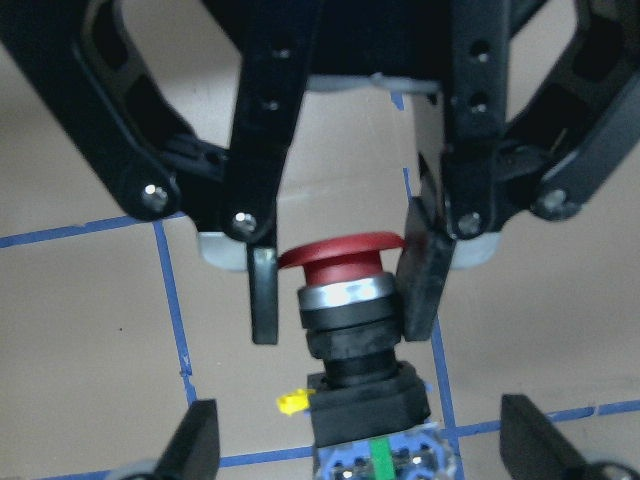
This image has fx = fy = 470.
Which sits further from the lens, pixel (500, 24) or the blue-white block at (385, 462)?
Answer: blue-white block at (385, 462)
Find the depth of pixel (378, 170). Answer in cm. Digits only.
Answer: 42.2
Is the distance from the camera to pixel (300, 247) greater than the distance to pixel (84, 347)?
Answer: no
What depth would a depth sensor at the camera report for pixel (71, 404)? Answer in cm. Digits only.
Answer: 46.0
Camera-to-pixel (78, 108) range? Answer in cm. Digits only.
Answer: 8.8
